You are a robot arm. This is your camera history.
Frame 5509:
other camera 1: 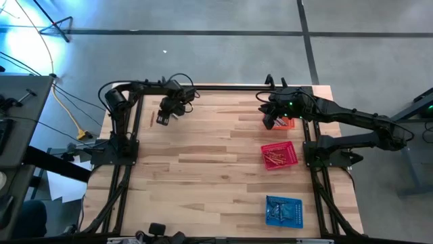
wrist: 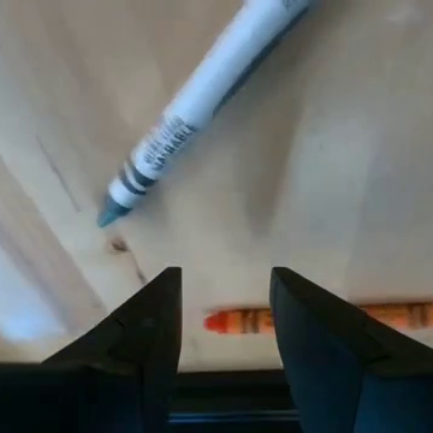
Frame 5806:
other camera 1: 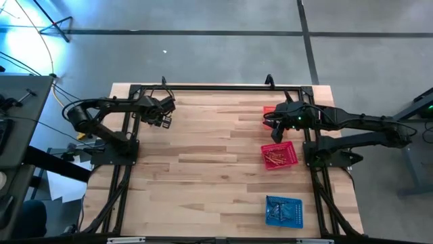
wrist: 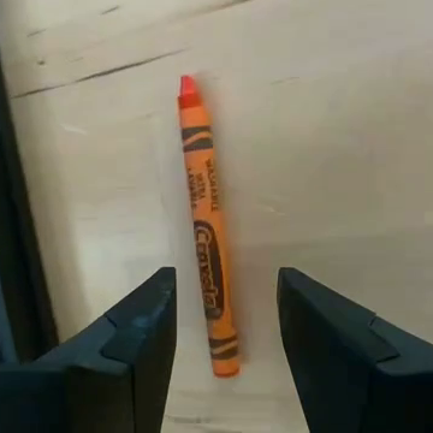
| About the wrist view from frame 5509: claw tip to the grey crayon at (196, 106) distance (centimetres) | 5.5 |
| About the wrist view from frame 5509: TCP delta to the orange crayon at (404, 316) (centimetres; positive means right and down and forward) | 6.5, 2.5, 2.2 |
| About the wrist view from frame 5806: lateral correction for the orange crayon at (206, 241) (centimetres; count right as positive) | -0.7 |
